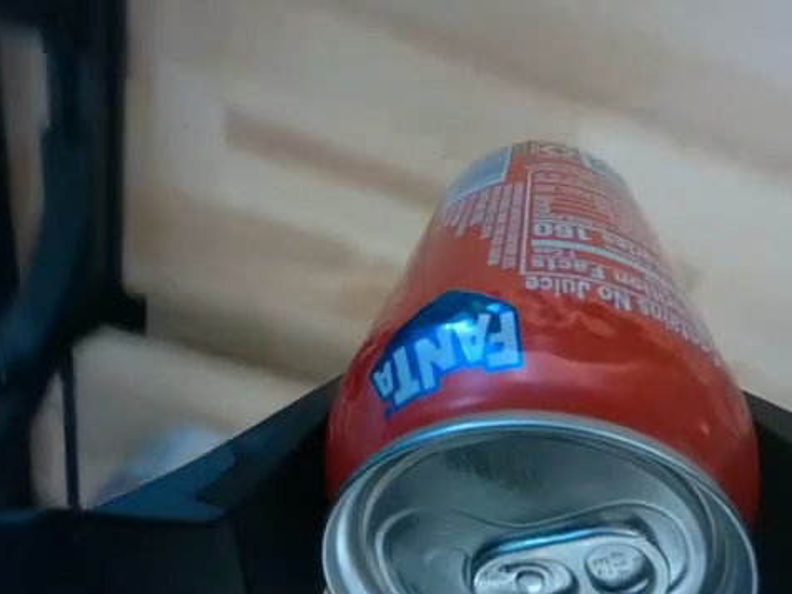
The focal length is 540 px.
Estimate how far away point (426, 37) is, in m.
0.22
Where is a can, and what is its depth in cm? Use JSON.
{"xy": [541, 450], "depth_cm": 6.1}
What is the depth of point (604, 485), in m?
0.06
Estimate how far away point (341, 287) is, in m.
0.28
